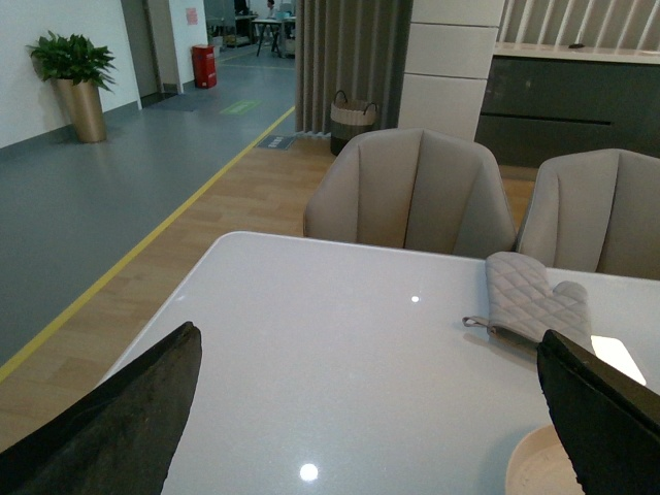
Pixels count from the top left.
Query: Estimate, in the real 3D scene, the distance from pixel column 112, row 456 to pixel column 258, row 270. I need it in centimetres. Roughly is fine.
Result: Around 69 centimetres.
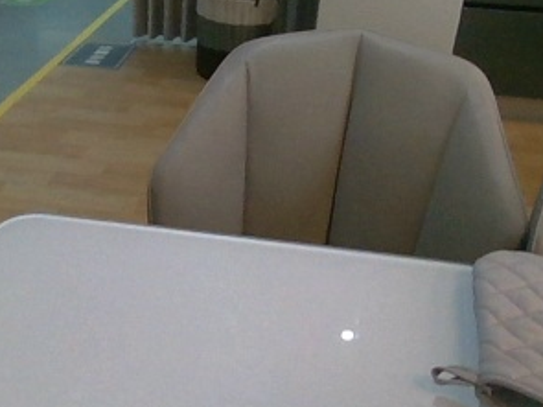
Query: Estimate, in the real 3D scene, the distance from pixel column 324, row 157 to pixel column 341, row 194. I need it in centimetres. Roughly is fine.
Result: Around 5 centimetres.
